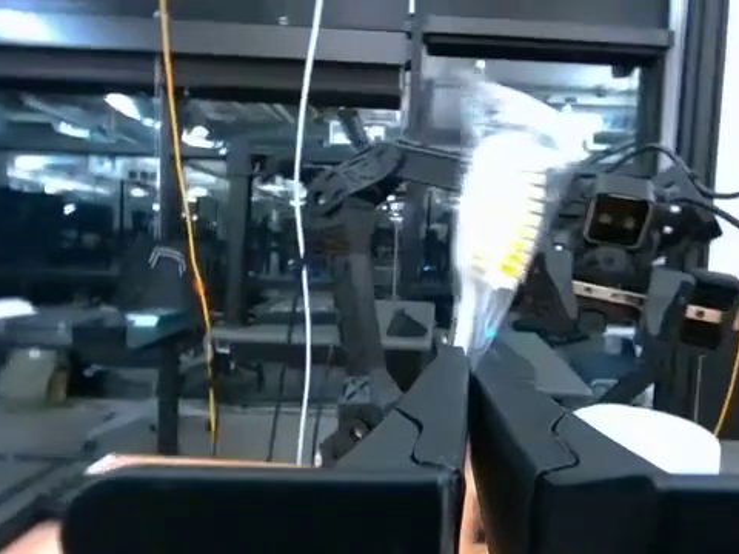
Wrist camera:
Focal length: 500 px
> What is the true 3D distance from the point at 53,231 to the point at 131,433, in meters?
about 1.467 m
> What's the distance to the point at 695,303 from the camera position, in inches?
about 14.6 in
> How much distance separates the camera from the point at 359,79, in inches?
about 107.3 in
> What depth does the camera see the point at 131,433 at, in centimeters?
about 301.8 cm
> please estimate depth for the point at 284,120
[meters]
about 3.303 m
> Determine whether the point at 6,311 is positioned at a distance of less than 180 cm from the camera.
no
